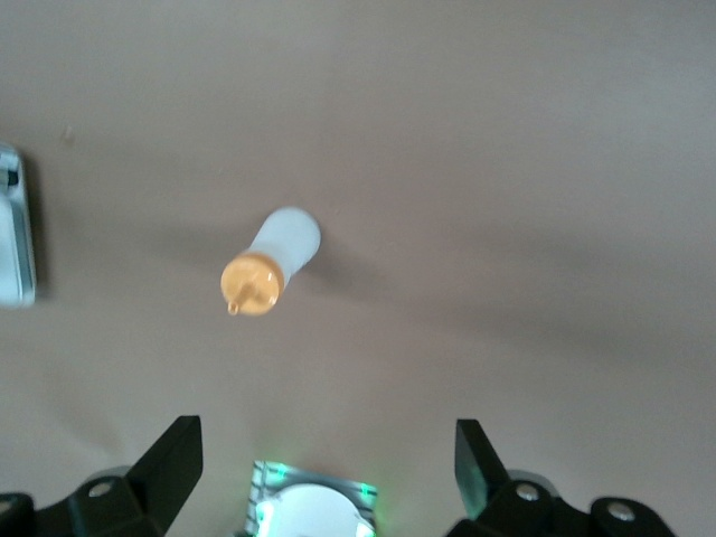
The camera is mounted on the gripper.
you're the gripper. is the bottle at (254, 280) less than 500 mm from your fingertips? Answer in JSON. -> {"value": true}
